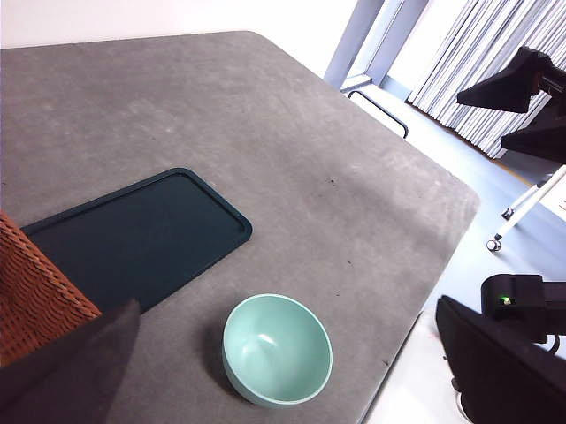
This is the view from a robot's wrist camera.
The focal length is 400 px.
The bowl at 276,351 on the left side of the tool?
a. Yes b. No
a
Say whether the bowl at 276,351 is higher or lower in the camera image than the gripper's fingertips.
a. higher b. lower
b
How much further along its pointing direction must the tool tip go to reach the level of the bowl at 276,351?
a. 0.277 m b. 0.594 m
a
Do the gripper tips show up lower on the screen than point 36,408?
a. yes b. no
b
